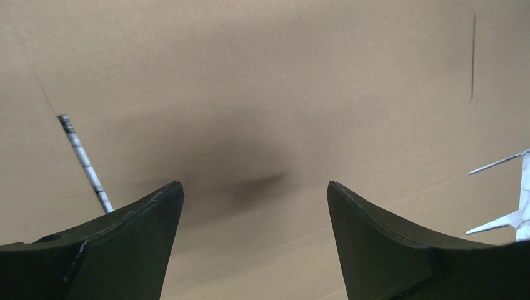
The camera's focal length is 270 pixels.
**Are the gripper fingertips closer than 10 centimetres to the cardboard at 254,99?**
yes

